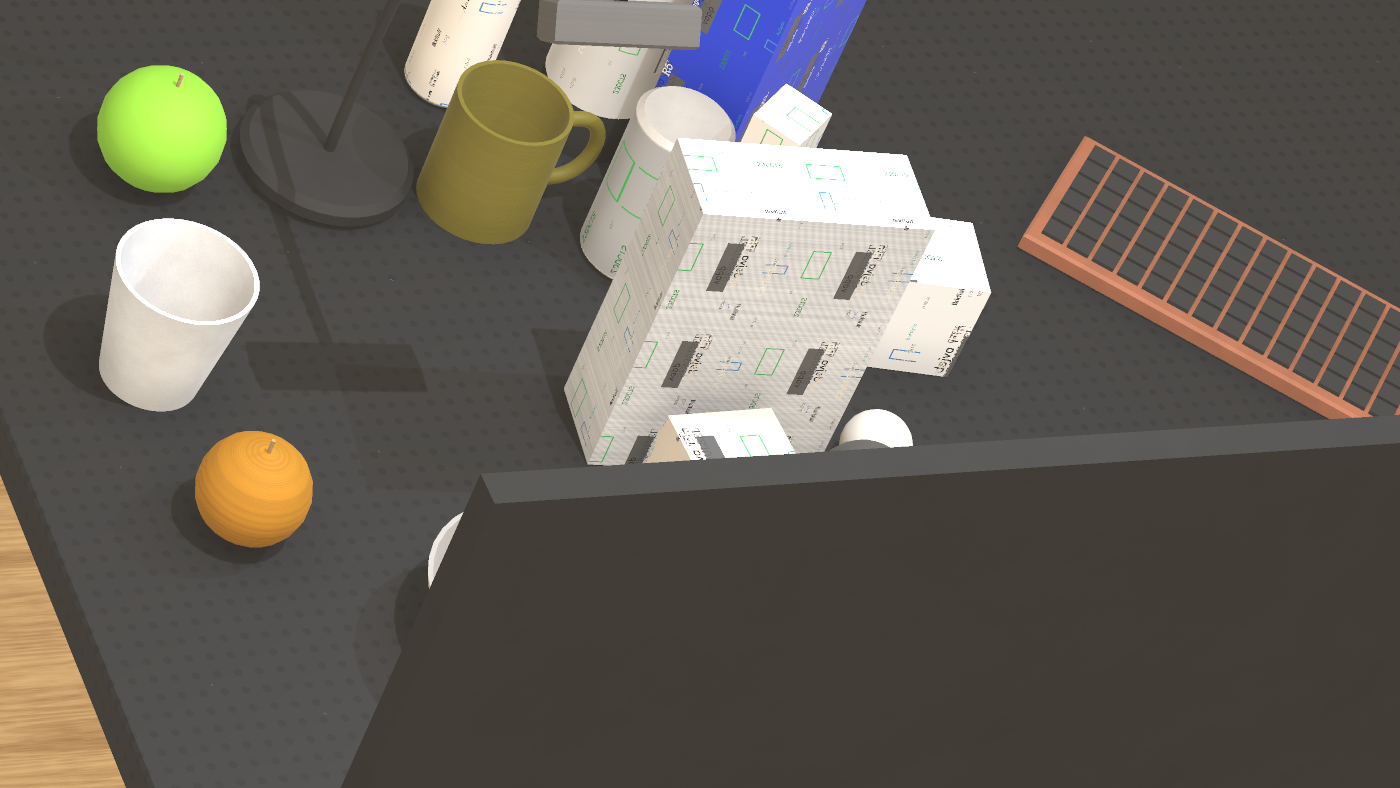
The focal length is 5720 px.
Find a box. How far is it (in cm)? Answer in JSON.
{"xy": [749, 293], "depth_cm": 344.4}
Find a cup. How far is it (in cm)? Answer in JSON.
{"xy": [172, 311], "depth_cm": 345.8}
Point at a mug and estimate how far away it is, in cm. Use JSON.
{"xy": [501, 151], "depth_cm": 358.2}
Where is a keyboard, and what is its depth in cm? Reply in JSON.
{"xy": [1220, 285], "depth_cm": 382.9}
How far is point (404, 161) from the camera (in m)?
3.639
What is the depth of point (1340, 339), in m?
3.837
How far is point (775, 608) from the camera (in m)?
2.971
